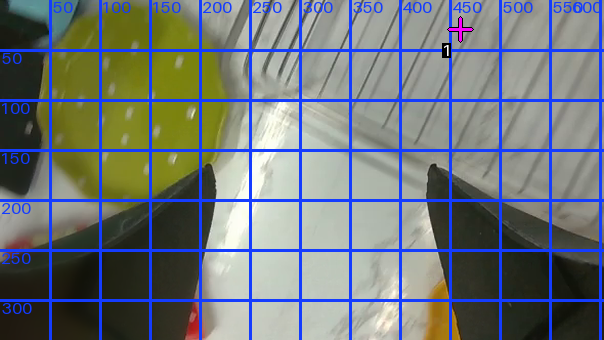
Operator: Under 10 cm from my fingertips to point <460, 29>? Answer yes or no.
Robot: No
